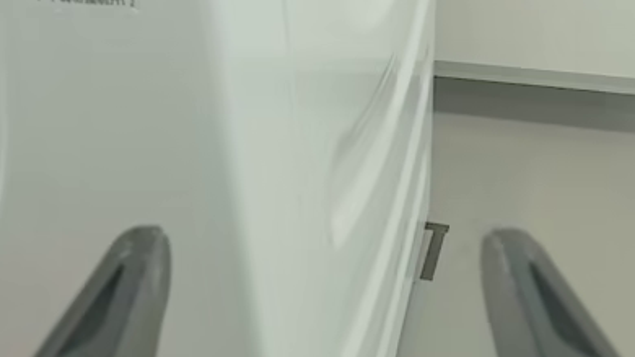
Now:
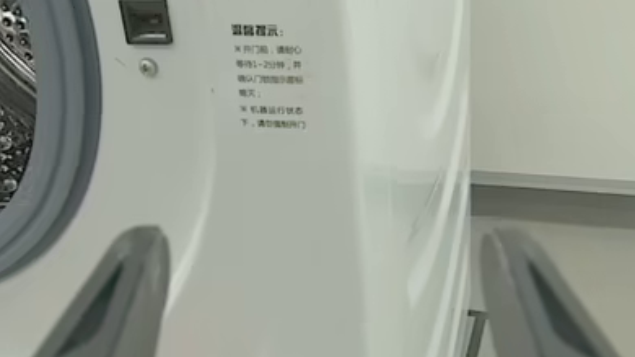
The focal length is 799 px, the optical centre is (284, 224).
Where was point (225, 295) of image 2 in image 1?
[51, 251]
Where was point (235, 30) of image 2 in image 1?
out of view
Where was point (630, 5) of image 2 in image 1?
out of view
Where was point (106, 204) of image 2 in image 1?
out of view
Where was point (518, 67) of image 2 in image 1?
out of view
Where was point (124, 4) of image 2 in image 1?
out of view
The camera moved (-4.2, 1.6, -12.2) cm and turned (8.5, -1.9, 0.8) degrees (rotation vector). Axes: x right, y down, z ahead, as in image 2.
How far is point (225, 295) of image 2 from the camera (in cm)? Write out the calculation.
Match in image 1: (51, 251)
Lens distortion: small
Without the rotation = (51, 251) rotated by (-8.5, 1.9, -0.8) degrees = (77, 373)
Shift in x = 77 - 225 = -148 px
Pixels from centre = 77 - 284 = -207 px
Depth = (focal length × move right - pixels from centre × move ahead) / shift = (799 × (-4.2) - (-207) × (-12.2)) / (-148) = (-3355.8 - 2525.4) / (-148) = -5881.2 / (-148) = 39.7 cm
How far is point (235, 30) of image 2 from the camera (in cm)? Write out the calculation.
Match in image 1: out of view, so can't triangulate
Estimated depth ≈ 32.8 cm
